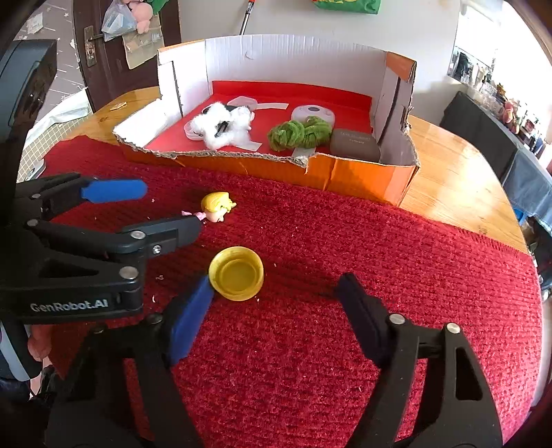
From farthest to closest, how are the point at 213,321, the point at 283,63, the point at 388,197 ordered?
1. the point at 283,63
2. the point at 388,197
3. the point at 213,321

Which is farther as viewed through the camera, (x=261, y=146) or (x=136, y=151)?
(x=261, y=146)

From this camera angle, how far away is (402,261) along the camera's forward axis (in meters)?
0.127

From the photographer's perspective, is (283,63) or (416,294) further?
(283,63)

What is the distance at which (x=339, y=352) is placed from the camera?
95mm

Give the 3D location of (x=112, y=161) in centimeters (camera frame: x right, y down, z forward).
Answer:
(-19.2, -7.0, 19.3)

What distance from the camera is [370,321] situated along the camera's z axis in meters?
0.071

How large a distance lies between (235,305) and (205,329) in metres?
0.023

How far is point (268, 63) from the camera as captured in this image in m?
0.254

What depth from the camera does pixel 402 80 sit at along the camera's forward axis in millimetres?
138

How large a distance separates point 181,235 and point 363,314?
0.101 m

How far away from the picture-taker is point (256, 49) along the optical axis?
24.0 centimetres

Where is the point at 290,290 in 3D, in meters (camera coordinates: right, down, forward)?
(0.009, 0.040, 0.118)

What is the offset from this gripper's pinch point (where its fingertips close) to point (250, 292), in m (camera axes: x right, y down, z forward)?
(-0.014, 0.002, -0.022)

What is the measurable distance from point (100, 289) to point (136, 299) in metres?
0.015

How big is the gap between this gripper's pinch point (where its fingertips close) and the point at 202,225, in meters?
0.064

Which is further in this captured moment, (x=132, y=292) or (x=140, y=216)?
(x=140, y=216)

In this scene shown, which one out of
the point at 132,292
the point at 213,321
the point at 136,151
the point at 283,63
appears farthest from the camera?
the point at 283,63

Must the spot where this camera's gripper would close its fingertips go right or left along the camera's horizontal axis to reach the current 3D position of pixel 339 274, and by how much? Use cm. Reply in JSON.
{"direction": "right", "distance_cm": 3.9}

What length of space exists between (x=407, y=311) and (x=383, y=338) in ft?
0.208

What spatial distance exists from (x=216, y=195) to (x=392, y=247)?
0.417ft

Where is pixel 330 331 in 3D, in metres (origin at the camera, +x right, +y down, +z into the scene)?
(0.031, 0.061, 0.102)

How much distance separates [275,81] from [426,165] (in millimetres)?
244

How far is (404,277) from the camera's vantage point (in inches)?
4.72

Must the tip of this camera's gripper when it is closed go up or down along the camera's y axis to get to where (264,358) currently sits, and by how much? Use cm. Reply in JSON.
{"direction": "down", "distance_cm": 3.5}

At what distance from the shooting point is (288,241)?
138 mm

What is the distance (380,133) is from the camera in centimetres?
21.4
